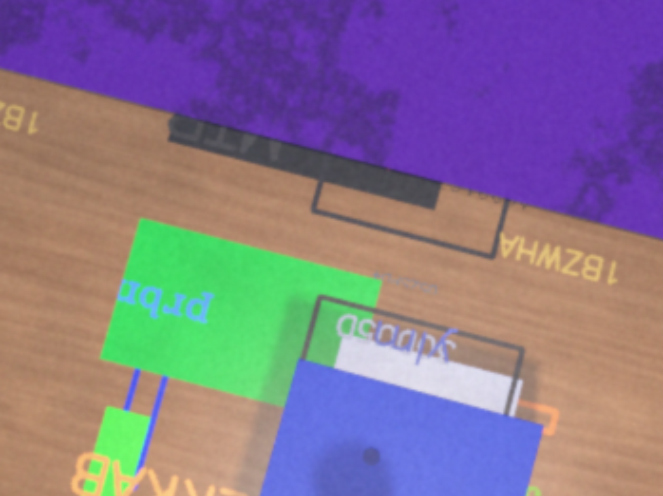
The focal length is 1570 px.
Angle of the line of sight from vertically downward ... 11 deg
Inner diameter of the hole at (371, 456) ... 9 mm
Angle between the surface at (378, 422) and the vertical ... 90 deg
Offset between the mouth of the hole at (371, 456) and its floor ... 6 mm
